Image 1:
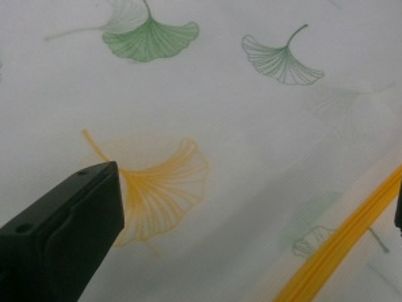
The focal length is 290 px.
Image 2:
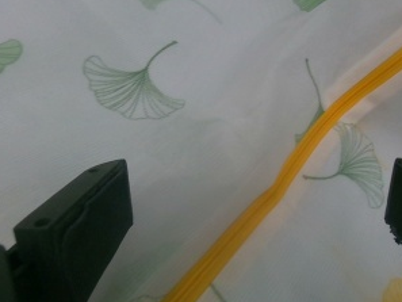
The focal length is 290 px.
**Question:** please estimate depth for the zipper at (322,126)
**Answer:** approx. 179 mm

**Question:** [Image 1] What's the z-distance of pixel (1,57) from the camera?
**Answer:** approx. 160 mm

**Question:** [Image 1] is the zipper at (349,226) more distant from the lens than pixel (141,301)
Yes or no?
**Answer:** yes

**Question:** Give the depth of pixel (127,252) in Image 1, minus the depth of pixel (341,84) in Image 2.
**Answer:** -68 mm

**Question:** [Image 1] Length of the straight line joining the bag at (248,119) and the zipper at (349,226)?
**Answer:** approx. 77 mm

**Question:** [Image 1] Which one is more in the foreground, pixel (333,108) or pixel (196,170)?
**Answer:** pixel (196,170)

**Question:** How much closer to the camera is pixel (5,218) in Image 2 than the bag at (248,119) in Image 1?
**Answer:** 39 mm

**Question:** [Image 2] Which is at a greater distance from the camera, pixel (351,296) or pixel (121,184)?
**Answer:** pixel (351,296)

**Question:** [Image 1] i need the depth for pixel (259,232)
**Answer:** approx. 135 mm

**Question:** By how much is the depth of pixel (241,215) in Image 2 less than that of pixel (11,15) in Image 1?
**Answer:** 30 mm

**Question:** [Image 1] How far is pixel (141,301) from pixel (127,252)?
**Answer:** approx. 20 mm

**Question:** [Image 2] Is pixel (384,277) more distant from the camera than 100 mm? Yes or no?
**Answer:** yes

